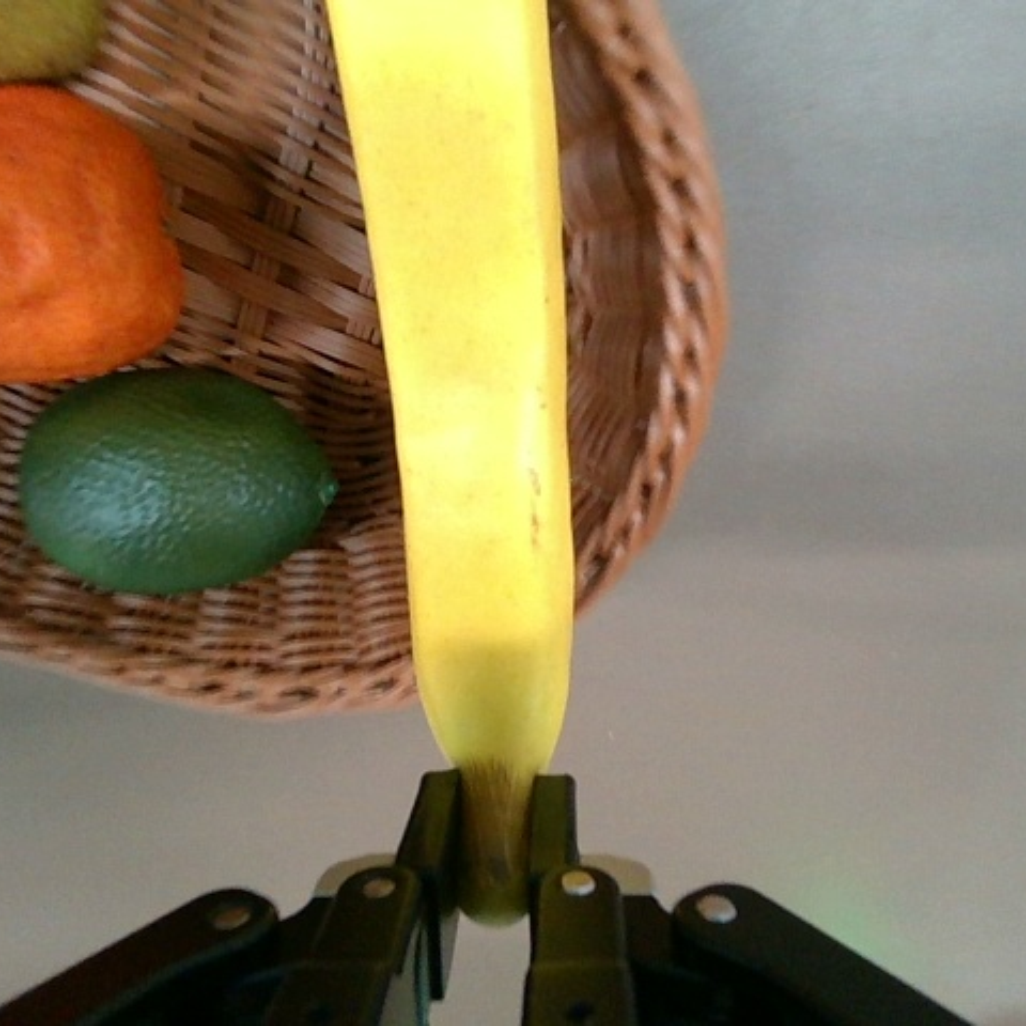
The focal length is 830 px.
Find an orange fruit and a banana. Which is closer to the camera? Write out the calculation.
Orange fruit: at (22, 261), depth: about 18.1 cm
Banana: at (449, 107), depth: about 12.4 cm
Compare the depths: 12.4 < 18.1
Closer: banana
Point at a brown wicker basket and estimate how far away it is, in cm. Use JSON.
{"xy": [227, 84], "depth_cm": 21.6}
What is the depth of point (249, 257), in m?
0.24
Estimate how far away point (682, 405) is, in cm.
21.2
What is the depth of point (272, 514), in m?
0.23
